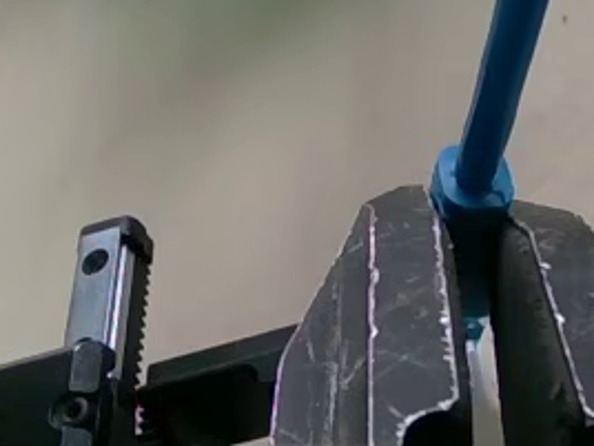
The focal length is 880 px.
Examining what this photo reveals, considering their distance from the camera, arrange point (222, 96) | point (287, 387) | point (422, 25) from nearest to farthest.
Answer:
point (287, 387) → point (422, 25) → point (222, 96)

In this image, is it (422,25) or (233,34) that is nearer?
(422,25)

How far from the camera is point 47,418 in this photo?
0.453 ft

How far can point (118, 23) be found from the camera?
318 mm

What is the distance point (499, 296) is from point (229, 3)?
0.195 m

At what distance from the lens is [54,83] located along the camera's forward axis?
343 millimetres

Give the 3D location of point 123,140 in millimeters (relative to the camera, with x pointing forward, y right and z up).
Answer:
(287, -55, 26)

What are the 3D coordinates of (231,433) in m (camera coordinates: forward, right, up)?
(0.166, -0.012, -0.039)

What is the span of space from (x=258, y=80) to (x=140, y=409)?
10.8 cm

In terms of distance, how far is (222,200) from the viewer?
23.5 cm

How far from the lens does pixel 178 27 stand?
285 mm

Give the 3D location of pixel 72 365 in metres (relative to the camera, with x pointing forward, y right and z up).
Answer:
(0.143, -0.035, -0.022)

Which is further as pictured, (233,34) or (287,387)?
(233,34)

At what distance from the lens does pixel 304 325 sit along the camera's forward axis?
0.244 ft

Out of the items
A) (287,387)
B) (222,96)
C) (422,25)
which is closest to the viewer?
(287,387)

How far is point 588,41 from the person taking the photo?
0.160 m

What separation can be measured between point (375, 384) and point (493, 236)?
3.5 centimetres

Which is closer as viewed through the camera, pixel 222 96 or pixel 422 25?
pixel 422 25

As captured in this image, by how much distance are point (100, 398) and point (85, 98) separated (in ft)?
0.644

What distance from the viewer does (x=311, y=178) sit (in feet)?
0.690

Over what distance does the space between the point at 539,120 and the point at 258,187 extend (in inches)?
3.31

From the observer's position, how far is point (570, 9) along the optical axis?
16.6 centimetres

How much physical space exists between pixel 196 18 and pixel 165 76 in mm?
21
